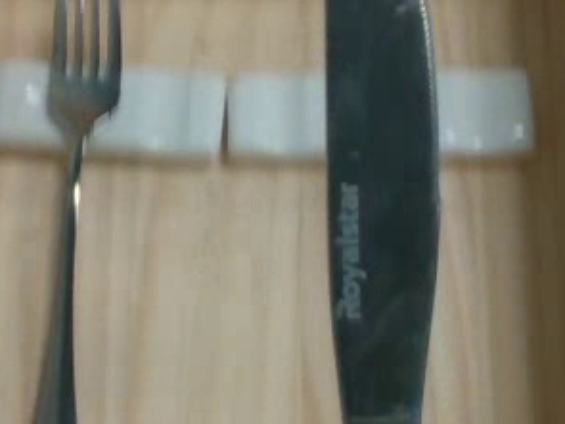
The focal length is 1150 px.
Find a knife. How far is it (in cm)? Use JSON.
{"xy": [384, 150], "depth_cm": 16.6}
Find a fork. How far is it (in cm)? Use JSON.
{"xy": [85, 89], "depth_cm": 44.3}
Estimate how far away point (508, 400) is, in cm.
41.0
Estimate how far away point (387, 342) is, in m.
0.170
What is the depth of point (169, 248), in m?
0.437
